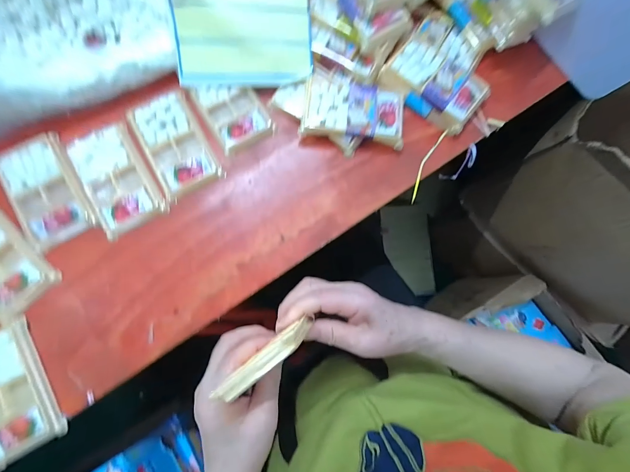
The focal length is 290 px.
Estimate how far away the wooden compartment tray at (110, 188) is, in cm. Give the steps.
Edges: (90, 132), (140, 224)
Actual span ~ 13.1 cm
Span in the image = sqrt((140 - 90)**2 + (224 - 132)**2) = 105 px
Depth = focal length * actual span / span in the image = 290 * 13.1 / 105 = 36.2 cm
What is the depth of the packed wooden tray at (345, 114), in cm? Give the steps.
Edges: (305, 101), (402, 117)
Actual span ~ 13.3 cm
Span in the image = sqrt((402 - 305)**2 + (117 - 101)**2) = 98 px
Depth = focal length * actual span / span in the image = 290 * 13.3 / 98 = 39.4 cm
